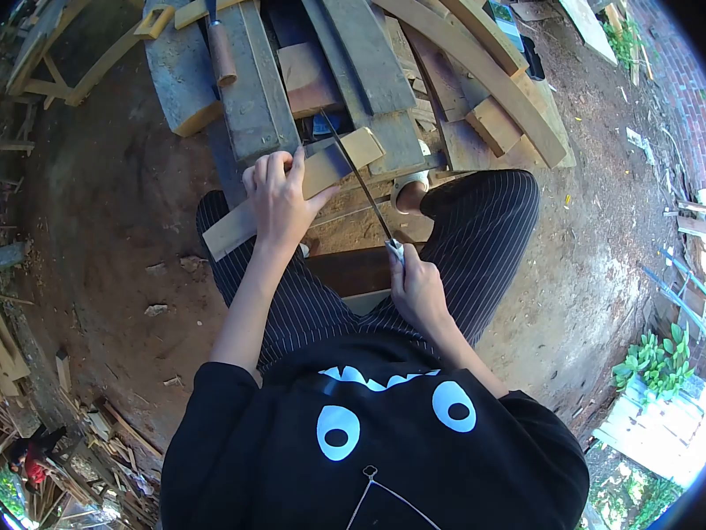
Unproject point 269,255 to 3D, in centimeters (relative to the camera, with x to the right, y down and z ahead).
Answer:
(-10.2, -1.1, 32.0)

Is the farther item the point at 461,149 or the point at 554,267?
the point at 554,267

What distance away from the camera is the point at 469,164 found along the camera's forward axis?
0.390 m

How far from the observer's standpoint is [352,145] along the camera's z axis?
13.24 inches

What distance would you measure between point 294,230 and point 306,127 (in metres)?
0.178

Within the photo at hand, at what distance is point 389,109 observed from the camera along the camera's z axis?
12.87 inches

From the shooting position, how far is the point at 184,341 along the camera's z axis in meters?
1.146

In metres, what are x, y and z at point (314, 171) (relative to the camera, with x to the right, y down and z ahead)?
(-0.049, -0.122, 0.337)

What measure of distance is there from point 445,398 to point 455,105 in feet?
1.355

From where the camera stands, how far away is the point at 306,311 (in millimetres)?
442

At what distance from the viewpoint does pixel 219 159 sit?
0.383m

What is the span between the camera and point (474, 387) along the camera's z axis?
9.68 inches

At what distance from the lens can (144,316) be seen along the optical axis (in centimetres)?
106.4

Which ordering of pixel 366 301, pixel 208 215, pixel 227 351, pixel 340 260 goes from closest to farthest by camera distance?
1. pixel 227 351
2. pixel 208 215
3. pixel 366 301
4. pixel 340 260

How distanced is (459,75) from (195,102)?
44.0 cm

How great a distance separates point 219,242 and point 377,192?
75.3 cm

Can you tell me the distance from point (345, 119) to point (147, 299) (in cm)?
127.1

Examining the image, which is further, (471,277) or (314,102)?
(471,277)

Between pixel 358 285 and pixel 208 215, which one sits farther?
pixel 358 285

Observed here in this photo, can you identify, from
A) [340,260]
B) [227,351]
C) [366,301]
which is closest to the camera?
[227,351]

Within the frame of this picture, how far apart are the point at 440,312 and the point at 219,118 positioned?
44.9 centimetres

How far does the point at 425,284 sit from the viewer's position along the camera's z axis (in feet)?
1.080

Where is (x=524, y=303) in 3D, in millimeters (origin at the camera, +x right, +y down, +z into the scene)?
(853, 182, 1141)
